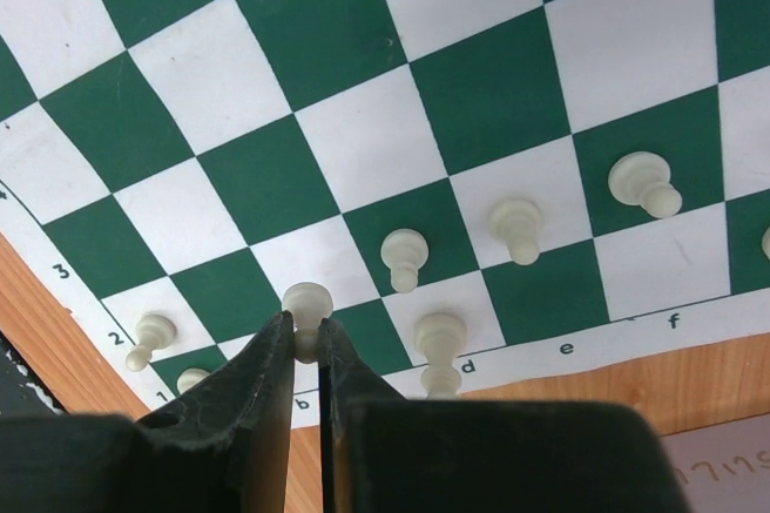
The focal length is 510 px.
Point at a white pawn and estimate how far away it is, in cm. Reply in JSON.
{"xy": [640, 186], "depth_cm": 14.6}
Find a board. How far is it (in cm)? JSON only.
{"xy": [194, 139], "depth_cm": 16.3}
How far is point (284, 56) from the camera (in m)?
0.145
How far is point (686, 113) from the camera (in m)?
0.138
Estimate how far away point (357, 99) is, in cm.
14.9
